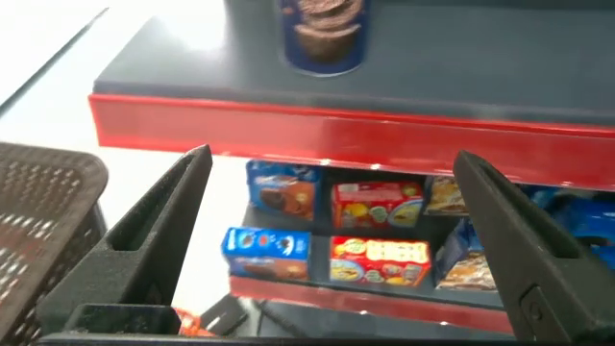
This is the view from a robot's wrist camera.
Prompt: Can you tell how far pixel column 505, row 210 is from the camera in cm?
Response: Pixel column 505, row 210 lies at roughly 9.2 centimetres from the camera.

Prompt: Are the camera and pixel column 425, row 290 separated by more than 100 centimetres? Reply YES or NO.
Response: NO.

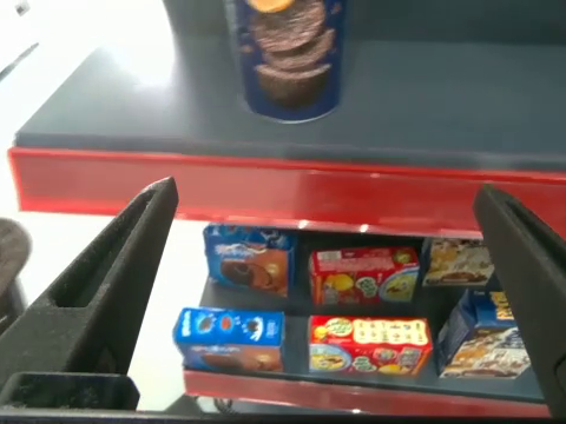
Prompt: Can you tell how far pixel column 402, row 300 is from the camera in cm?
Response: Pixel column 402, row 300 lies at roughly 58.9 centimetres from the camera.

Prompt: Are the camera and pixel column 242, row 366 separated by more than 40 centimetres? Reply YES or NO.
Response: YES.

